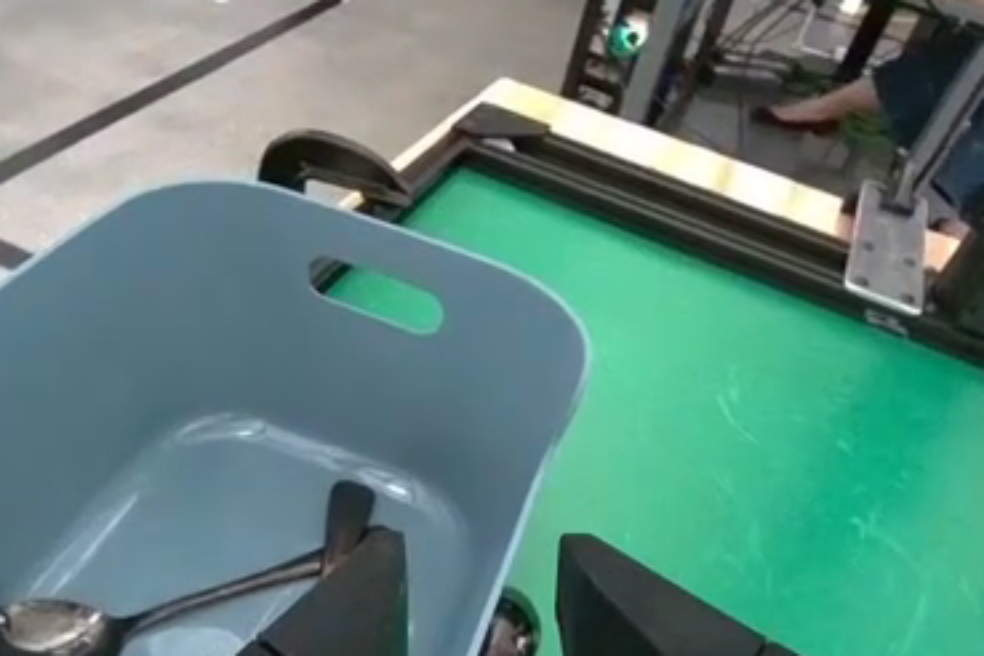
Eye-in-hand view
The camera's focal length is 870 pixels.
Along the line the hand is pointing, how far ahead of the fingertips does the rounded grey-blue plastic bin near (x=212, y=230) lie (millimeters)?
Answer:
That'd be 256mm.
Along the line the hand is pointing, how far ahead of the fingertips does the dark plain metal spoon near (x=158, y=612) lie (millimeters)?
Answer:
That'd be 184mm.
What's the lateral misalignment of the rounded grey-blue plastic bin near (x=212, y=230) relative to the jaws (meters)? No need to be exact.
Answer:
Probably 0.09m to the left.
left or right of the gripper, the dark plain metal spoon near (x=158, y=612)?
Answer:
From what I can see, left.
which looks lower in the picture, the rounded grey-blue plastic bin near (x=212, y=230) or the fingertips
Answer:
In the picture, the fingertips appear lower than the rounded grey-blue plastic bin near (x=212, y=230).
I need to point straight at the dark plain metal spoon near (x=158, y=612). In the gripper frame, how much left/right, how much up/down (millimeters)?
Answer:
It's 103mm to the left and 123mm down.
